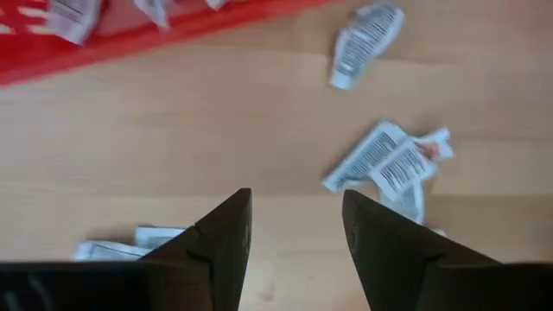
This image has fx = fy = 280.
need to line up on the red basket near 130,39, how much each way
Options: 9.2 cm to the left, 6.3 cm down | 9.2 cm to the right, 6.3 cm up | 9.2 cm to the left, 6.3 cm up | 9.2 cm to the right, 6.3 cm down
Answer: 9.2 cm to the left, 6.3 cm up
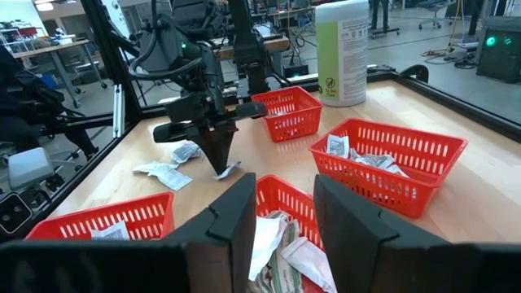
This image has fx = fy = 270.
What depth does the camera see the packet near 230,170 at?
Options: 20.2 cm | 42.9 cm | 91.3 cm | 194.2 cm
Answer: 42.9 cm
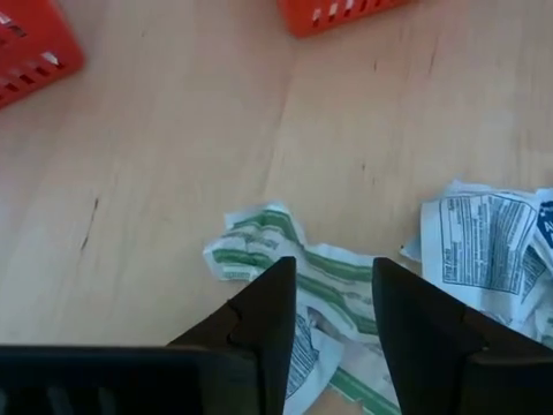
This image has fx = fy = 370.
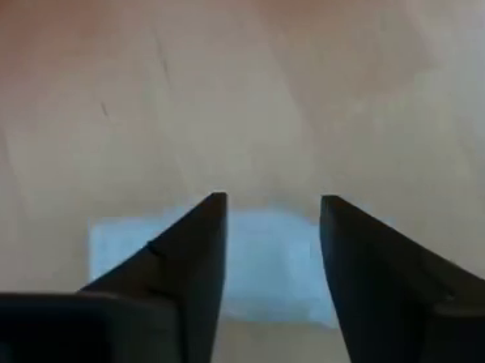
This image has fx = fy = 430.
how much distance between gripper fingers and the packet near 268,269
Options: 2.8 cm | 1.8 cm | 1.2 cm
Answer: 2.8 cm
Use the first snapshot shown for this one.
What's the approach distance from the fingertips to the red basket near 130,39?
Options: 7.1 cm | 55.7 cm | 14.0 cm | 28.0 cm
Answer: 7.1 cm
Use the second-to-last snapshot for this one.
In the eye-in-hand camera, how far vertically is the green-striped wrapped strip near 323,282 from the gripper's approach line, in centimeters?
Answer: 1.8 cm down
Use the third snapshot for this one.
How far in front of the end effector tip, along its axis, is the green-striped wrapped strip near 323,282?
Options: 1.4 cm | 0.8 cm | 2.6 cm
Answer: 2.6 cm
